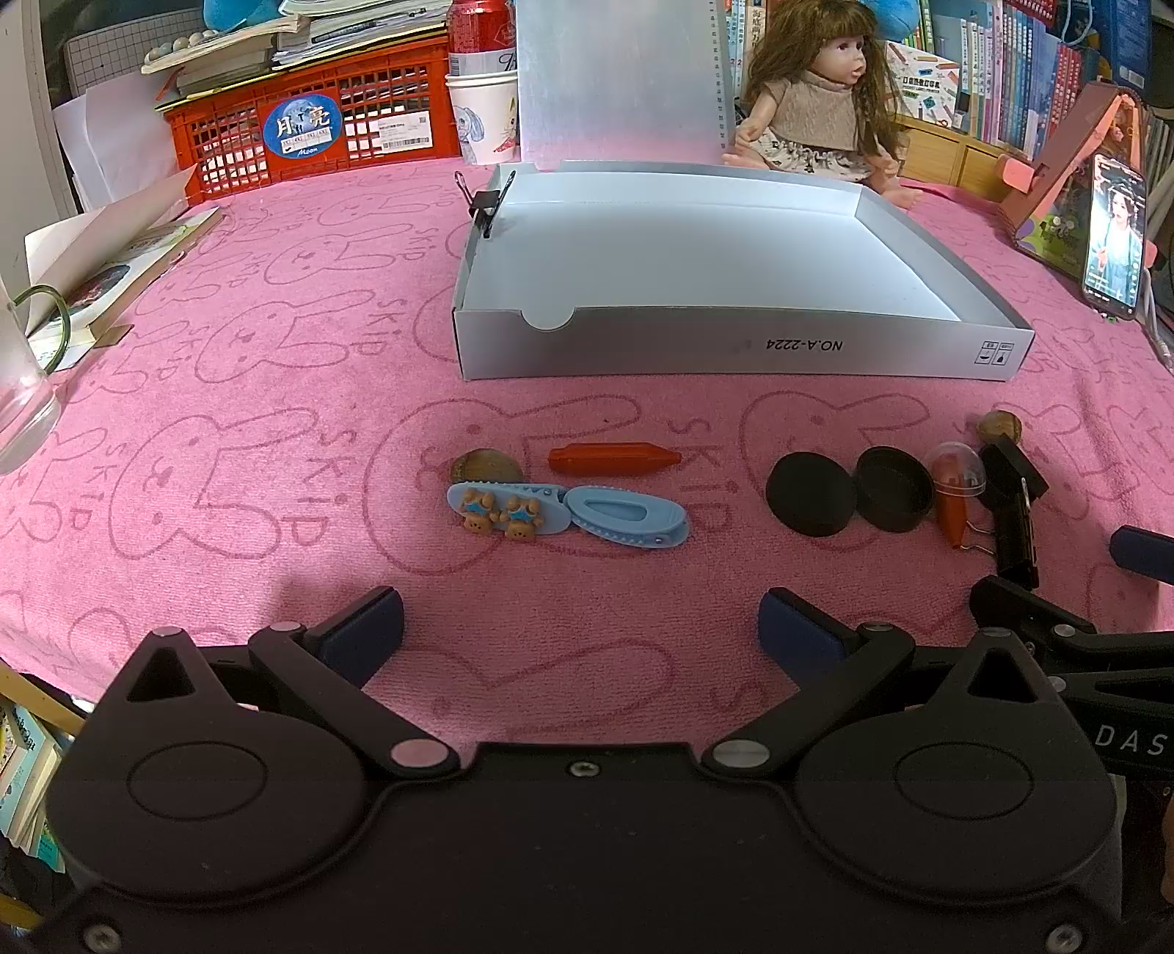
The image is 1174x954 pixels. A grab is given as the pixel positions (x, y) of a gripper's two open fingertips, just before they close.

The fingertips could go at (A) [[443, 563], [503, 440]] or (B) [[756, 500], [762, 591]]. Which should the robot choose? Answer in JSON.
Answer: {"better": "A", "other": "misses"}

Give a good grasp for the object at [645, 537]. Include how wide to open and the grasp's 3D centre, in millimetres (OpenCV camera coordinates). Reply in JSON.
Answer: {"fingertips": [[438, 566], [536, 442]], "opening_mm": 61, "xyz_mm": [-31, 12, 183]}

